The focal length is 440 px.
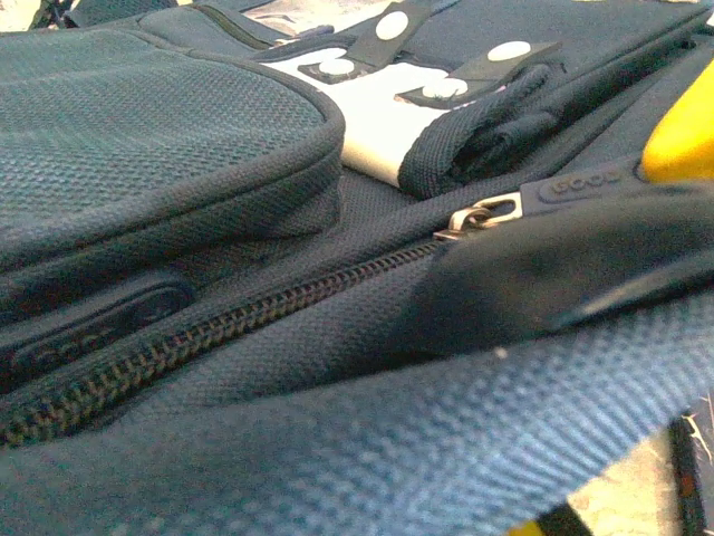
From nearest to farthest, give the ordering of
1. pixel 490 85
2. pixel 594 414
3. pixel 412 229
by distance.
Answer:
pixel 594 414 < pixel 412 229 < pixel 490 85

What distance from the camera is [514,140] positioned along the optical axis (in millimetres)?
105

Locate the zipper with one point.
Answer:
(224, 324)

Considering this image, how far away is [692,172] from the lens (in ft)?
0.206

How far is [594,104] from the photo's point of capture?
4.65 inches

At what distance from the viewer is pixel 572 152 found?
10.4 centimetres

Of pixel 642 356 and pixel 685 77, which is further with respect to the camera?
pixel 685 77

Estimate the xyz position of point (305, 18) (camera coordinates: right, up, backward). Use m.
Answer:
(-0.052, 0.227, -0.395)

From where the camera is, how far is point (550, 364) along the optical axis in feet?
0.159

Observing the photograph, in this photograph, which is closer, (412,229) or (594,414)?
(594,414)

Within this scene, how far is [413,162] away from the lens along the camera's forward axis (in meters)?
0.109

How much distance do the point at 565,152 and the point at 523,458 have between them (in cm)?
8.2

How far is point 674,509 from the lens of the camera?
0.150 metres

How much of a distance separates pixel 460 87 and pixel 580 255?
0.097 m

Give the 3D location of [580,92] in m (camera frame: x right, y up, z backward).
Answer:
(0.058, 0.047, -0.115)

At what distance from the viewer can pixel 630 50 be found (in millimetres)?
123
